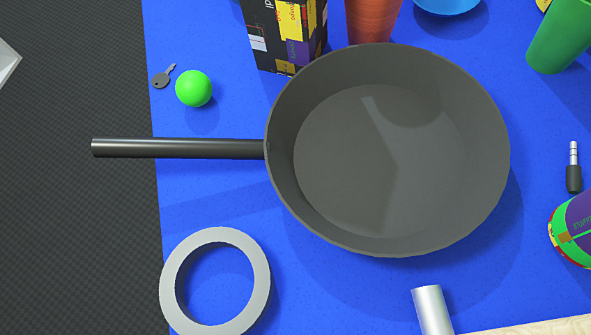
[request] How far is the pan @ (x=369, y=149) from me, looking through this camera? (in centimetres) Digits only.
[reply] 42.0
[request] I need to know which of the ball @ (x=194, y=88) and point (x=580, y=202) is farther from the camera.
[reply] ball @ (x=194, y=88)
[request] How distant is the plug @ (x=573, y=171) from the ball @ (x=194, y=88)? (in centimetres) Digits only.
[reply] 40.8
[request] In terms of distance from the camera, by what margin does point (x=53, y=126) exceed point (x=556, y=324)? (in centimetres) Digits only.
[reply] 95.4
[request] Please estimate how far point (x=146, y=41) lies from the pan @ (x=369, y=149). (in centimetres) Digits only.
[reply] 33.8
